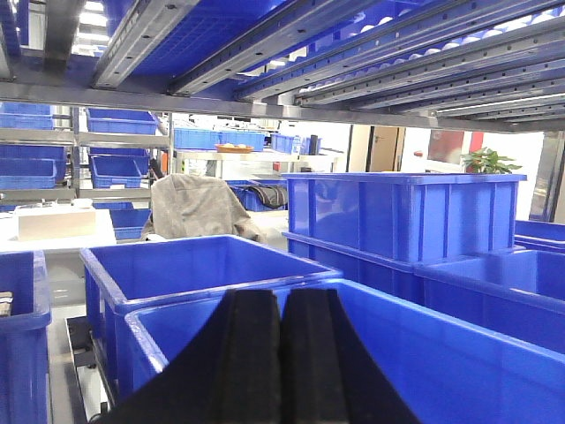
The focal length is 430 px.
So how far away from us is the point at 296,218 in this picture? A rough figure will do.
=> The depth of the point at 296,218 is 102 cm.
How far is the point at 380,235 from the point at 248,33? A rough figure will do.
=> The straight-line distance between the point at 380,235 and the point at 248,33 is 45 cm.
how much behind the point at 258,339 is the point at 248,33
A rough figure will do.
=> The depth of the point at 248,33 exceeds that of the point at 258,339 by 46 cm.
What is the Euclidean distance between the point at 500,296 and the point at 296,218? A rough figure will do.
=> As the crow flies, the point at 500,296 to the point at 296,218 is 50 cm.
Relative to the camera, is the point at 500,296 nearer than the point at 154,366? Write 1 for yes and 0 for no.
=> 0
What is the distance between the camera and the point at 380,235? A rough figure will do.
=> The point at 380,235 sits 81 cm from the camera.
